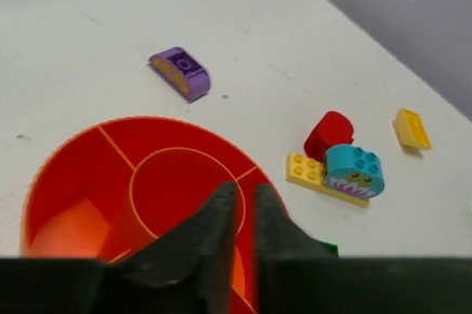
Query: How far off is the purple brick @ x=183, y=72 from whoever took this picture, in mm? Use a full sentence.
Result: The purple brick @ x=183, y=72 is at a depth of 431 millimetres.
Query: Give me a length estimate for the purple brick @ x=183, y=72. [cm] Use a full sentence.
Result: Physically, the purple brick @ x=183, y=72 is about 6.0 centimetres in length.
